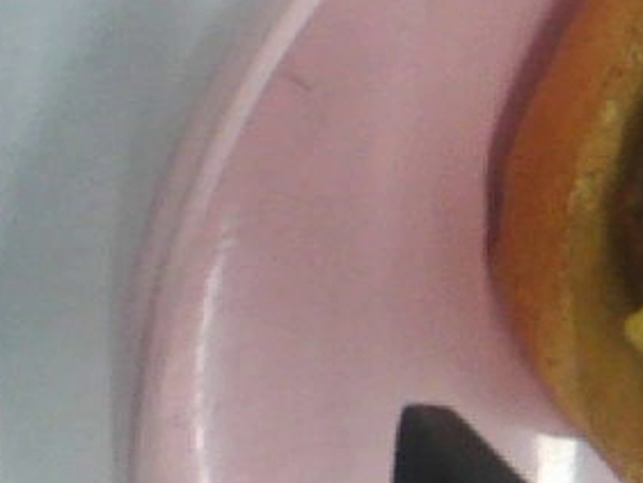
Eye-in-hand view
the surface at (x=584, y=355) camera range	186 mm
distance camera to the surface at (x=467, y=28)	193 mm
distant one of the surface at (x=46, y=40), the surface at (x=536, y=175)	The surface at (x=536, y=175)
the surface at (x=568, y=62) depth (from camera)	197 mm
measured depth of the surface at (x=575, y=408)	191 mm
